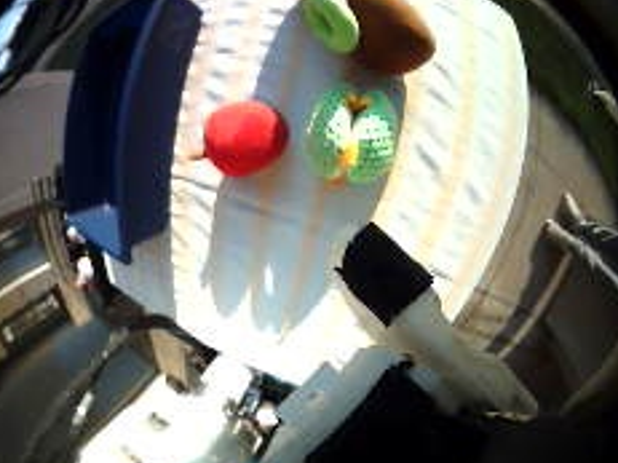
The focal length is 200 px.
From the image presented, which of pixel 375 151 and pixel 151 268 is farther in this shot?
pixel 151 268

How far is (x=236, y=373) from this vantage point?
1.117 feet

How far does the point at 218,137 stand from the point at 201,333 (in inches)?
14.52

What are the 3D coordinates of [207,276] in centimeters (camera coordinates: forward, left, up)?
(29.7, 16.4, -7.2)

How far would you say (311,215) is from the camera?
23.8 cm

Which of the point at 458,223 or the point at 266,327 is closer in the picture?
the point at 458,223

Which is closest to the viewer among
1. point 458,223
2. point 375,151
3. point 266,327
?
point 375,151

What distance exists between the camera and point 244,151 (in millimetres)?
171

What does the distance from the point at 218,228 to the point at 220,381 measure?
0.308 meters

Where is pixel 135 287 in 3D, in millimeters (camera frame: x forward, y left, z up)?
(362, 410, -124)

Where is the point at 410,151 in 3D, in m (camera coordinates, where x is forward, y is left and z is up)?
(0.199, -0.107, 0.085)

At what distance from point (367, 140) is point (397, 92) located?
0.332ft

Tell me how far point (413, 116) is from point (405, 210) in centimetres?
10.0

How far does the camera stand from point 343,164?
0.155 metres

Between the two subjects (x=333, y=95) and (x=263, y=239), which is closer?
(x=333, y=95)

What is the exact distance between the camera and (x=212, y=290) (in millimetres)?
303

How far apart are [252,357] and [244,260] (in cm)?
20.5

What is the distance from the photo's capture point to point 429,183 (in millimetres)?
203

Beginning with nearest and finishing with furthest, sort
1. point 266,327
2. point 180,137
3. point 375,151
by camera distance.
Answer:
point 375,151, point 180,137, point 266,327

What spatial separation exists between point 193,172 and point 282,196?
134 mm

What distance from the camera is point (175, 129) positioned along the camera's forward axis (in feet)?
0.773

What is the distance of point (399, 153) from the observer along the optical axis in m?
0.202

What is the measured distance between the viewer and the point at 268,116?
17.0 centimetres
